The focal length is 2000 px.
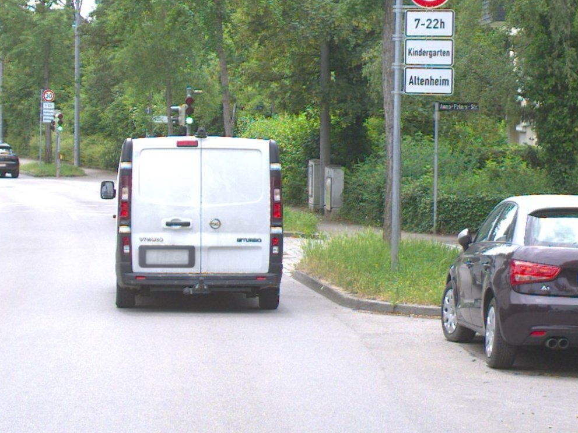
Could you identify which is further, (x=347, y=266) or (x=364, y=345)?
(x=347, y=266)

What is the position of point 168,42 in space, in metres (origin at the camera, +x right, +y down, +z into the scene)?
(-3.84, -5.51, 63.60)

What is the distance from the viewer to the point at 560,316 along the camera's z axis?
15580mm

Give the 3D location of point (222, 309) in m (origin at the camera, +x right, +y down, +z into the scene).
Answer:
(-0.75, 1.04, 22.39)

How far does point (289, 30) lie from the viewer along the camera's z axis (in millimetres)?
55174

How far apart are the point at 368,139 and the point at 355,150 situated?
1.45 m

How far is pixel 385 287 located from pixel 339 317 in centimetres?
151

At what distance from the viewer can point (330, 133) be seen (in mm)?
57478

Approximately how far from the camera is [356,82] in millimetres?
54360

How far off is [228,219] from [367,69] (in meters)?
33.8

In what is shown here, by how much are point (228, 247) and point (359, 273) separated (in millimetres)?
4074

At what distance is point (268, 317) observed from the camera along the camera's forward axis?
20996 millimetres

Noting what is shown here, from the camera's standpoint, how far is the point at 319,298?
24573 millimetres

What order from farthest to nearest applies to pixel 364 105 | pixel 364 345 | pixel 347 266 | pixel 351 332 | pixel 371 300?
pixel 364 105 → pixel 347 266 → pixel 371 300 → pixel 351 332 → pixel 364 345

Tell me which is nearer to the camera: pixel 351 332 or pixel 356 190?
pixel 351 332

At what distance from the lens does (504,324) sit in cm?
1646

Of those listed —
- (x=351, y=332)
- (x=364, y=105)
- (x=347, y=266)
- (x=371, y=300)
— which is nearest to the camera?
(x=351, y=332)

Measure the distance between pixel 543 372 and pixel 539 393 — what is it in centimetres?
166

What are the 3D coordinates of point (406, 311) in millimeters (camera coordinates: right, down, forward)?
(1284, 1036, 21962)

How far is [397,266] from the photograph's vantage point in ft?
79.3

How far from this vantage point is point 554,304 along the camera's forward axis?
621 inches

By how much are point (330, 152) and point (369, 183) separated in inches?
229
